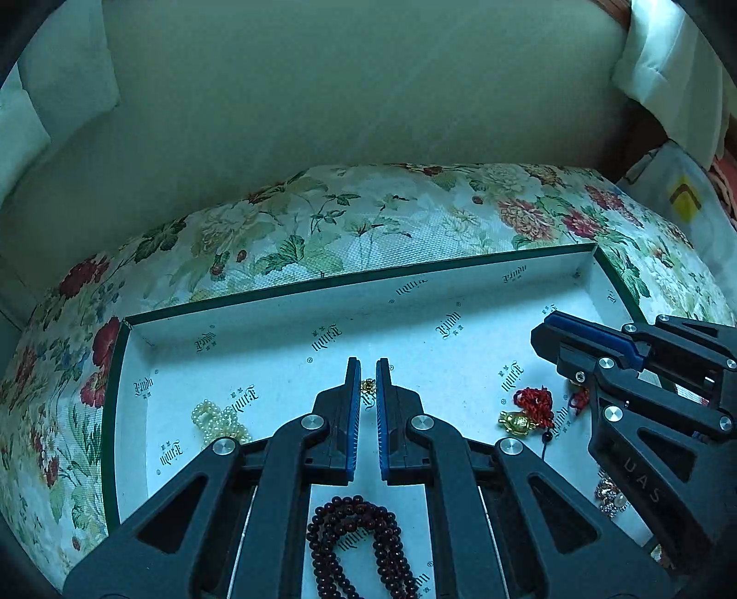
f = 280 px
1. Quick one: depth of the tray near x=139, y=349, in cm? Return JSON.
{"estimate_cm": 13.8}
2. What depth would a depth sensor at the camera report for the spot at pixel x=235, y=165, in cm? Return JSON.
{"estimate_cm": 29.4}
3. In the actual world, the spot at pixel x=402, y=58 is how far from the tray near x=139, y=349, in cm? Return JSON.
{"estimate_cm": 38.8}
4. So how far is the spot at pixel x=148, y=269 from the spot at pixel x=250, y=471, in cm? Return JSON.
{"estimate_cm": 26.1}
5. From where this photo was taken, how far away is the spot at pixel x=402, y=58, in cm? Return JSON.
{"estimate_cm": 24.8}
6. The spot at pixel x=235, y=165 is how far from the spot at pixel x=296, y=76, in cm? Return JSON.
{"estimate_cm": 13.0}
